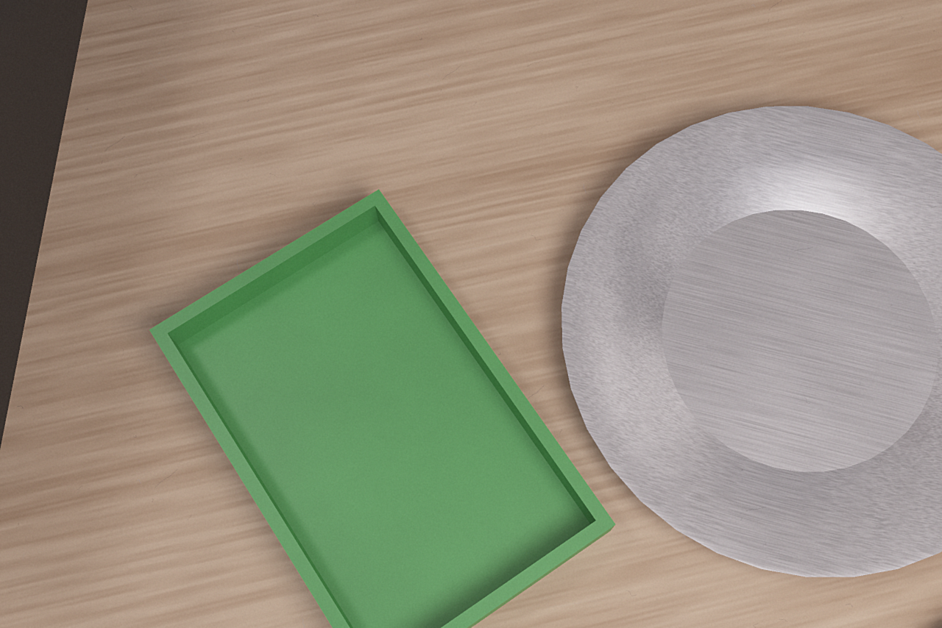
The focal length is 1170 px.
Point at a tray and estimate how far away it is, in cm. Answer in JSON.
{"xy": [380, 429], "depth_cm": 50.3}
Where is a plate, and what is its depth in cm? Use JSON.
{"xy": [770, 338], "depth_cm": 51.2}
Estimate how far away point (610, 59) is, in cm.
55.9
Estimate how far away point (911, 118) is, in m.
0.548
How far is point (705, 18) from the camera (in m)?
0.566
